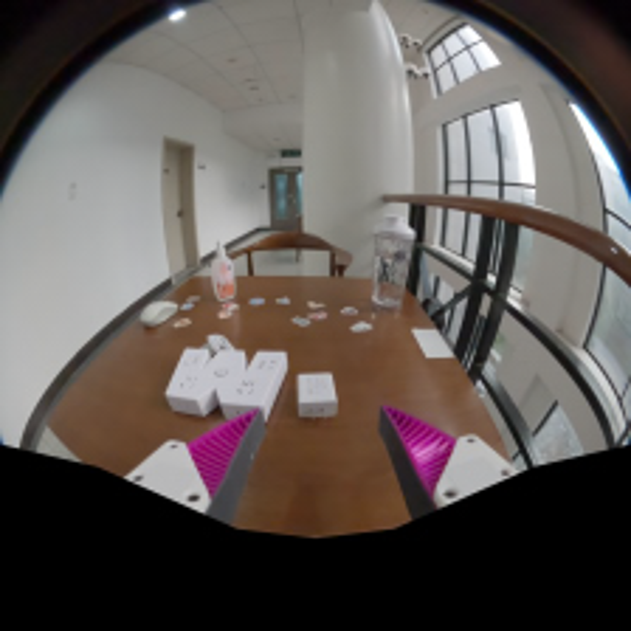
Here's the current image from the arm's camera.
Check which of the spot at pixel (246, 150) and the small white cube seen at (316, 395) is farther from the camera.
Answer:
spot at pixel (246, 150)
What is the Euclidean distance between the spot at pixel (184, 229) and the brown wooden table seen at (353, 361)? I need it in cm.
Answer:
384.3
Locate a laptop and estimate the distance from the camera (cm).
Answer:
Not visible
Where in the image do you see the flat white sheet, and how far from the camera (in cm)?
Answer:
(429, 342), 42.4 centimetres
